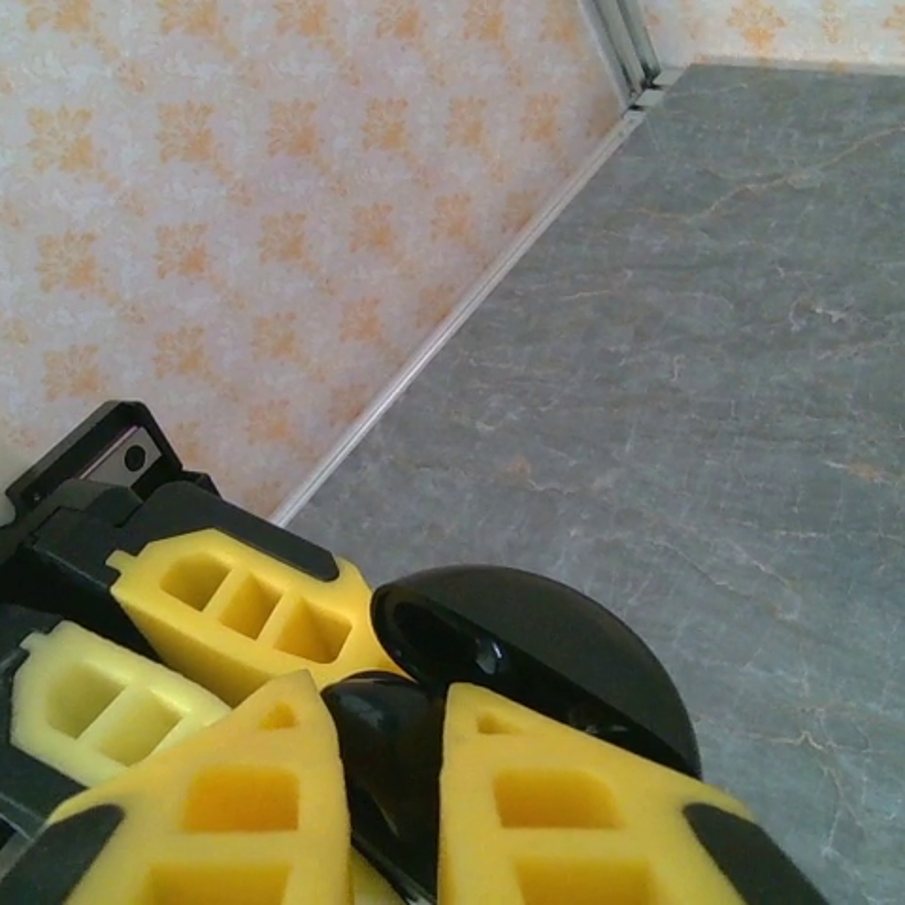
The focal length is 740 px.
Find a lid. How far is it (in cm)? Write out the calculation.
Location: (502, 630)
Endpoints: (373, 596), (680, 696)
Apparent size = sqrt((680 - 373)^2 + (696 - 596)^2) = 323 px
True size ≈ 4.1 cm
Depth = focal length * true size / apparent size = 740 * 4.1 / 323 = 9.4 cm
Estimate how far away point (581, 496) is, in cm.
54.7
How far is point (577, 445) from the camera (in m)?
0.572
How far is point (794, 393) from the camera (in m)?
0.494
